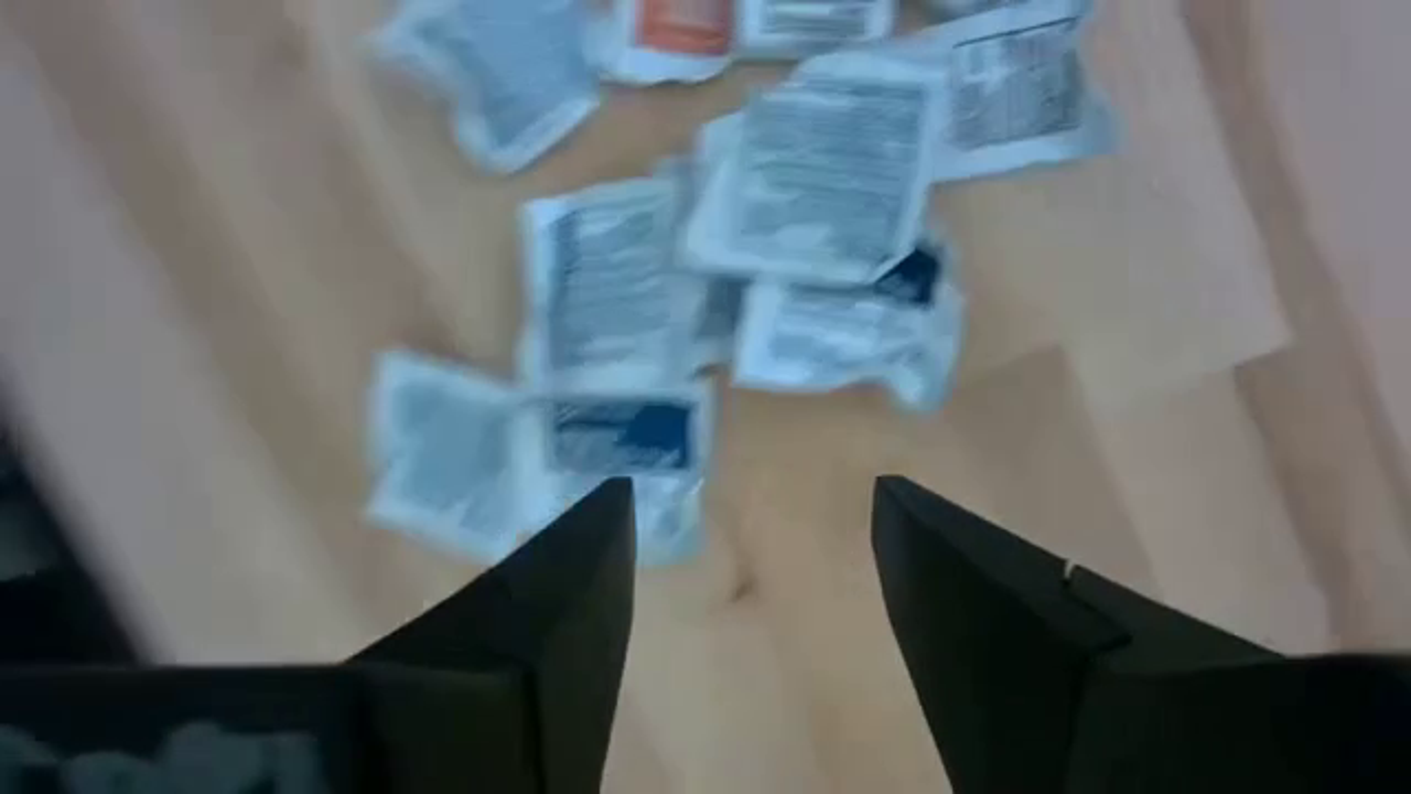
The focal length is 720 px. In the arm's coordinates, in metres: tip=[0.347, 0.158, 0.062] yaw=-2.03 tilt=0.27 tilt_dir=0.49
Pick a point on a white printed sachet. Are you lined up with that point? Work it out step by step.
White printed sachet: pixel (830, 338)
Going straight down, the gripper lands at: (806, 418)
Offset right in the image ≈ 0.005 m
Offset up in the image ≈ 0.019 m
Image right, in the arm's axes = (cos(yaw), sin(yaw)) = (cos(-2.03), sin(-2.03)) = (-0.443, -0.896)
Image up, in the arm's axes = (-sin(yaw), cos(yaw)) = (0.896, -0.443)
Move = offset right × image right + offset up × image up = 0.005 × (-0.443, -0.896) + 0.019 × (0.896, -0.443) = (0.015, -0.013) m
Goal = tip + move = (0.347, 0.158) + (0.015, -0.013) = (0.362, 0.145) m
Length of the move = √(0.015² + (-0.013)²) = 0.01985 m
Lined up (within 0.02 m)? 0.01985 < 0.02, so yes
